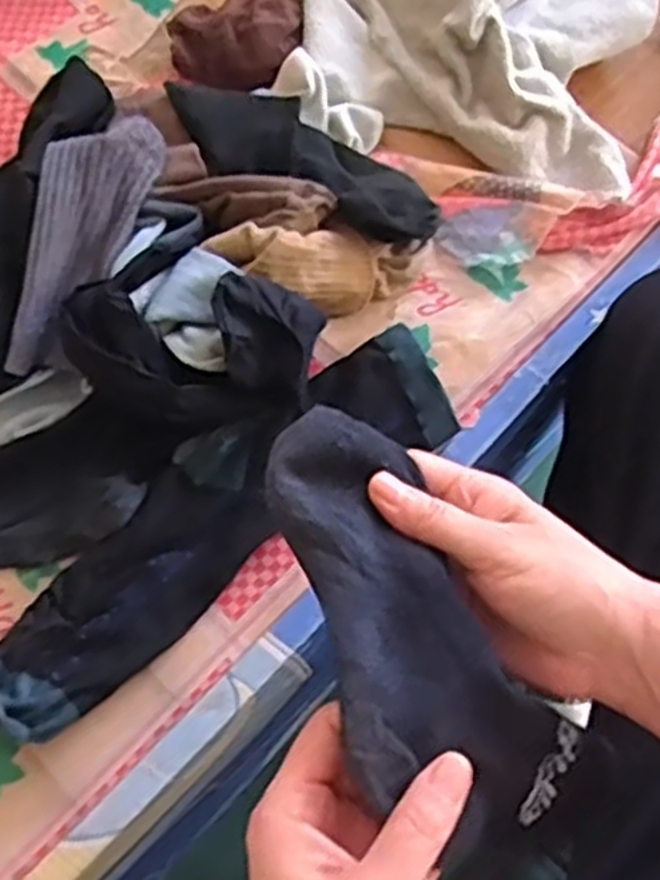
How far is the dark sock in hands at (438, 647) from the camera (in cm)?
36.9
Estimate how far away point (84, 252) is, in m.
0.52
